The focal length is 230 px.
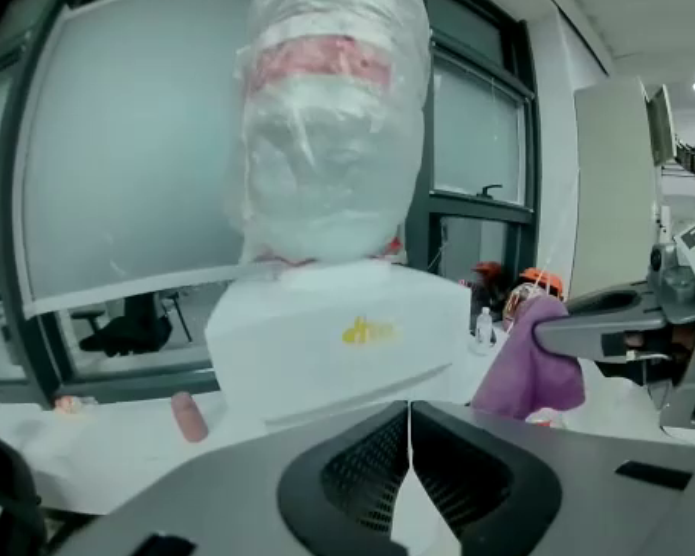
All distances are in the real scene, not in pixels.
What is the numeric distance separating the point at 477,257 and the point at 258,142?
1.66m

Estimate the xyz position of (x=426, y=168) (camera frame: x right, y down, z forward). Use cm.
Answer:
(30.7, -45.5, 85.9)

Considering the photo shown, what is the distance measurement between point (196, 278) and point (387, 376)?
790mm

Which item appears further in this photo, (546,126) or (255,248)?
(546,126)

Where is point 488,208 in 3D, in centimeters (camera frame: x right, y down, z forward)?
(70.0, -37.1, 101.2)

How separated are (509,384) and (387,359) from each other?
0.416ft

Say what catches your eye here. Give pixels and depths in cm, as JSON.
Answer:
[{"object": "dispenser", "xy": [339, 345], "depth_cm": 21.9}]

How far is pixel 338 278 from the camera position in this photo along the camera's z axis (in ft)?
0.91

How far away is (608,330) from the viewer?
0.09 m

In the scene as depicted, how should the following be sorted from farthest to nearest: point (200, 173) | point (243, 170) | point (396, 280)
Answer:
1. point (200, 173)
2. point (396, 280)
3. point (243, 170)

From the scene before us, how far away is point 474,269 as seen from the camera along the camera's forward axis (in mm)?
1469

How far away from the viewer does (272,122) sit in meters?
0.21

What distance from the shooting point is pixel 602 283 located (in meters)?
0.74

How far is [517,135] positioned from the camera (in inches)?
41.99

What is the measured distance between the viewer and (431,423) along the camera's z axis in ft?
0.26

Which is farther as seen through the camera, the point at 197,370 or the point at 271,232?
the point at 197,370

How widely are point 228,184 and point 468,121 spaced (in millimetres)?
1218

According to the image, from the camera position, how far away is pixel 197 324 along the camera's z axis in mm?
951
